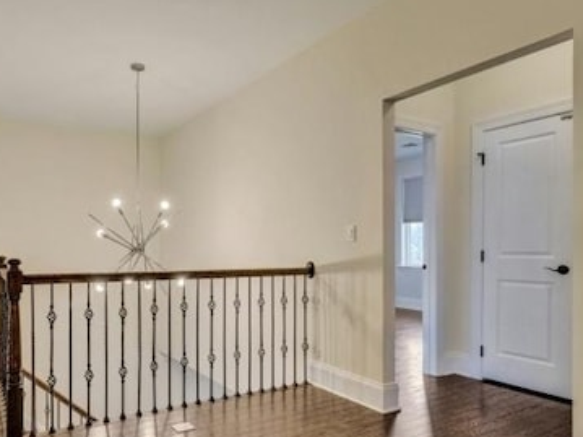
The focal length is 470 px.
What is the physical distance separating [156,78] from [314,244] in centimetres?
222

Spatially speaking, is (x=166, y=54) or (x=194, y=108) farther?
(x=194, y=108)

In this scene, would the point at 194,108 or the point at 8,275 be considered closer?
the point at 8,275

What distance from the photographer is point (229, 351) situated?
5249mm

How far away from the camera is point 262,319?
425 cm

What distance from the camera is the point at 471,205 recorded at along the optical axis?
4554 millimetres

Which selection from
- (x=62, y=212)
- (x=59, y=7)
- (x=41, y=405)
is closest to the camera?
(x=59, y=7)

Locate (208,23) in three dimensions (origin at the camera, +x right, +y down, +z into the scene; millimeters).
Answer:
(-641, -1440, 3575)

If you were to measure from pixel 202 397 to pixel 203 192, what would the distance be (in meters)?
2.62

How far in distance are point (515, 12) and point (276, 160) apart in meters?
2.18

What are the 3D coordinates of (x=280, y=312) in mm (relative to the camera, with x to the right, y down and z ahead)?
(-131, 928, 4558)

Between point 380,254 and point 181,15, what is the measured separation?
2.22m

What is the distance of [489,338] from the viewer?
4342 millimetres

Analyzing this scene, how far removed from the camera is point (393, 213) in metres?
3.53

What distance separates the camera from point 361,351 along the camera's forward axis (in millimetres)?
3574

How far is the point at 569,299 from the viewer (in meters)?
3.88

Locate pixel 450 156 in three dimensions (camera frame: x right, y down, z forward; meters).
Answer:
(1.41, -0.54, 4.70)

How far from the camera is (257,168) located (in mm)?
4752

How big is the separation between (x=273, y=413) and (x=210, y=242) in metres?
2.68

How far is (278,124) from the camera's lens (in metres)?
4.48

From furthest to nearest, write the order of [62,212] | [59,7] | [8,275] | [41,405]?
[62,212]
[41,405]
[59,7]
[8,275]

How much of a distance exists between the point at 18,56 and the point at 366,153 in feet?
9.78
